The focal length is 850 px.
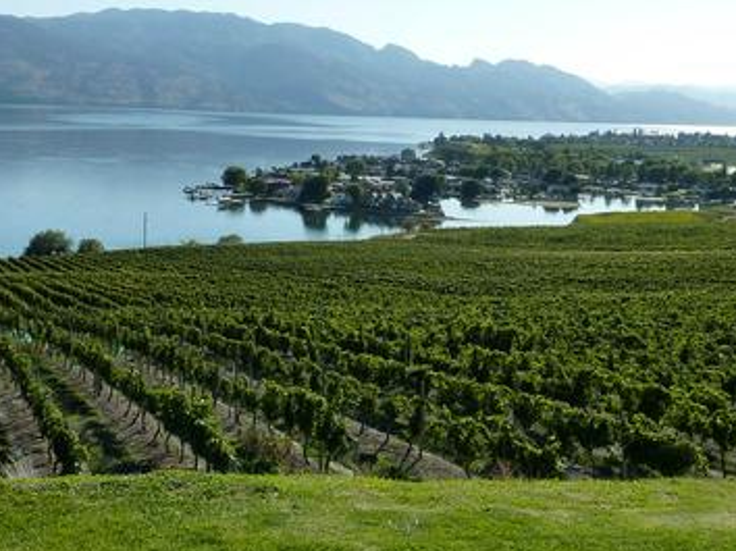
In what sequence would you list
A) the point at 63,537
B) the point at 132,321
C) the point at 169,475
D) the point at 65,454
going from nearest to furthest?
the point at 63,537 → the point at 169,475 → the point at 65,454 → the point at 132,321

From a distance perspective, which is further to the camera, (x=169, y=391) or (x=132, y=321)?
(x=132, y=321)

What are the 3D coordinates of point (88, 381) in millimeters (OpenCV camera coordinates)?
(-12758, 4864, 38118)

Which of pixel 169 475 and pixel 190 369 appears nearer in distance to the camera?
pixel 169 475

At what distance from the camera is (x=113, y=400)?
114ft

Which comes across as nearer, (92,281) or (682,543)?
(682,543)

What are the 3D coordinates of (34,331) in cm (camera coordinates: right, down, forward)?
(-2003, 341, 5015)

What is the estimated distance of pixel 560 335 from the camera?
4325cm

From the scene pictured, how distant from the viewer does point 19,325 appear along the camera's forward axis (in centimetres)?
5310

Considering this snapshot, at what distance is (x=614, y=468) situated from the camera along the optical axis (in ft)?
78.7

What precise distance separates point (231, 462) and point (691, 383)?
17.9 metres

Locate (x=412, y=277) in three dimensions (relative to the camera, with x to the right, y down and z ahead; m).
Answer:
(4.11, 0.27, 78.91)

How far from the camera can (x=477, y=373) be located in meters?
35.6

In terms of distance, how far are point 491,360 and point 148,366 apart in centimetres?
1641

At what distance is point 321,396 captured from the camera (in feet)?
97.8

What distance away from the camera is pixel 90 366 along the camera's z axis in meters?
39.0

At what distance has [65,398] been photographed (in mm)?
35079

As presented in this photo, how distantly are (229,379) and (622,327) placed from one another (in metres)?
21.9

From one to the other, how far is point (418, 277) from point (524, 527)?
213 ft

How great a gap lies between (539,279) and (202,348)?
41.0 meters

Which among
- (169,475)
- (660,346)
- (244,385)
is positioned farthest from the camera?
(660,346)

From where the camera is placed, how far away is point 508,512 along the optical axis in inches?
575

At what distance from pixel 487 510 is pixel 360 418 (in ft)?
51.6
